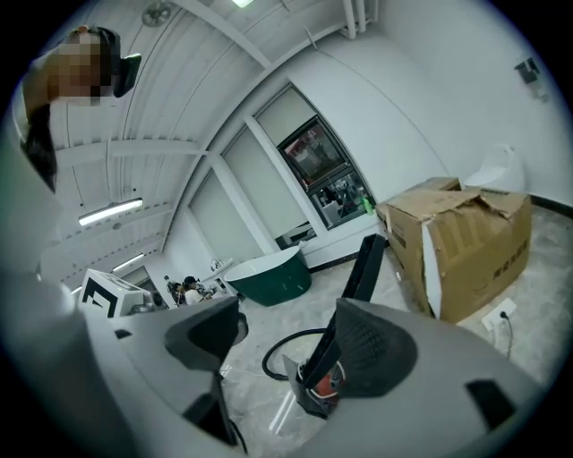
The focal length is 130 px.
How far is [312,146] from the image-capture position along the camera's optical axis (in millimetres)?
1698

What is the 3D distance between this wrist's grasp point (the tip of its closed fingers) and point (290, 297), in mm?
1701

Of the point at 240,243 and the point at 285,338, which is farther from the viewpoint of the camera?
the point at 240,243

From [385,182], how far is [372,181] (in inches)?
5.87

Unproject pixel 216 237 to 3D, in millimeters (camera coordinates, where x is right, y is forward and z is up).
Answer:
(-1640, 2899, -164)

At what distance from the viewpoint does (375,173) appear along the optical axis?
124.3cm

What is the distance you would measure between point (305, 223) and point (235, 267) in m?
1.363

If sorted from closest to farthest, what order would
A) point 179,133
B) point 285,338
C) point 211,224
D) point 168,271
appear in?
point 285,338, point 179,133, point 211,224, point 168,271

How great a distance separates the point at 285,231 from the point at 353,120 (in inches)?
69.02

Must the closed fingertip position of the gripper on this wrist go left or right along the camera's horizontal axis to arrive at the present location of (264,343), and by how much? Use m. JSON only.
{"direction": "left", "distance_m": 0.218}

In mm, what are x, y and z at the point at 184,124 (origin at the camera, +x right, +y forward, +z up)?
(-1540, 1422, 1590)

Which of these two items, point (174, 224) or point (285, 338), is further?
point (174, 224)

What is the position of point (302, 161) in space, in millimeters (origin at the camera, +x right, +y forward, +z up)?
(213, 1821, 999)

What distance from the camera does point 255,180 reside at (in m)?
2.076

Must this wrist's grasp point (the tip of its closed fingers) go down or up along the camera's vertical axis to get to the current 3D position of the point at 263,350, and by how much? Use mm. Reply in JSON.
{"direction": "down", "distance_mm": 1072}

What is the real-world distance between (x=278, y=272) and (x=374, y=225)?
1253 millimetres

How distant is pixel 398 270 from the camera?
3.267ft

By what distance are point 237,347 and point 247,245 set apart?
1.714 meters

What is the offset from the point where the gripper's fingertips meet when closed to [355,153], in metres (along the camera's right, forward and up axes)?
(0.751, 1.153, 0.891)

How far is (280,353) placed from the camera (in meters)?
0.889

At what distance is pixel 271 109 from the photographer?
1628mm

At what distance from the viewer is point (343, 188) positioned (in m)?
1.720

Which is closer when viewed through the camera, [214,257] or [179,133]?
[179,133]

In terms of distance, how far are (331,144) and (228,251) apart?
9.221 ft

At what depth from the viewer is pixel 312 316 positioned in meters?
1.163

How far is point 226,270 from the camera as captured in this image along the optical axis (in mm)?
2498

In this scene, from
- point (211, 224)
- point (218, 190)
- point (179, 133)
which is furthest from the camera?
point (211, 224)
